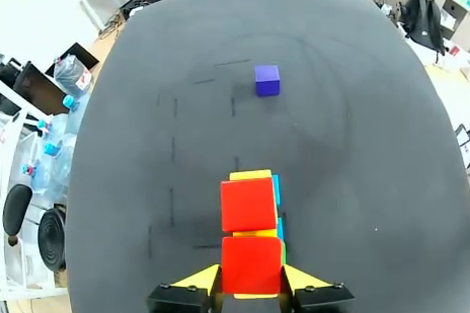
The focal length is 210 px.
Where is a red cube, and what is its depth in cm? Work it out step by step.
Location: (250, 261)
Endpoints: (222, 265), (282, 266)
Size in the image = √((282 - 222)² + (266 - 265)²) = 60 px
Actual size ≈ 3.1 cm
Depth = focal length × actual size / size in the image = 210 × 3.1 / 60 = 10.8 cm
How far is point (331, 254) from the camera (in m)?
0.217
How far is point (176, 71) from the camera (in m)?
0.303
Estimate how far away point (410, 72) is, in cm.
27.3
